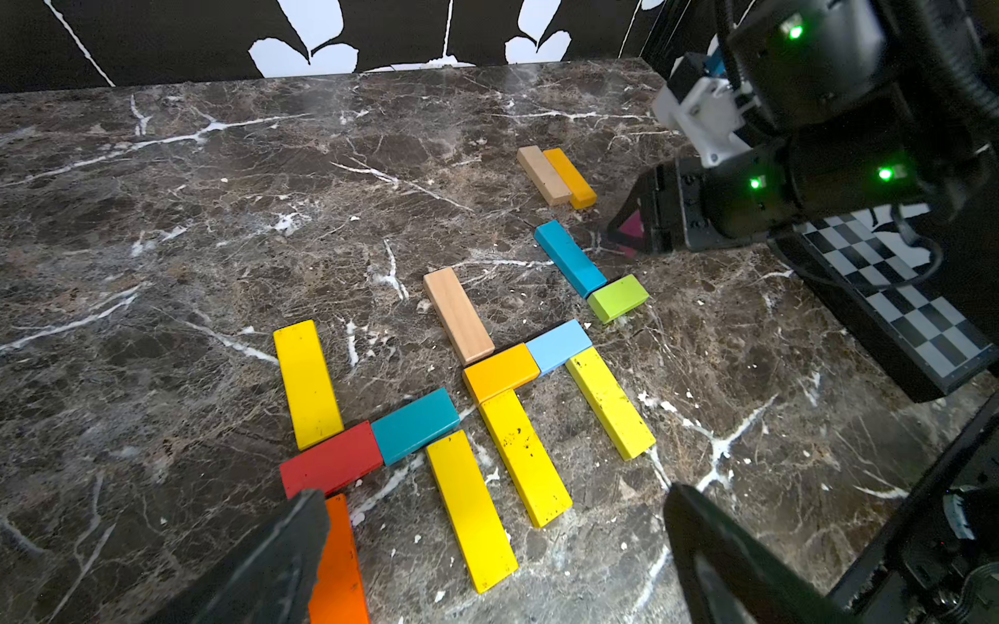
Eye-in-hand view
**Question:** How wide must the gripper open to fit around the yellow block at (484,542)? No need to be exact.
**Answer:** 0.03 meters

**Question:** Camera distance of the yellow block at (484,542)? No need to be exact.
**Answer:** 0.23 meters

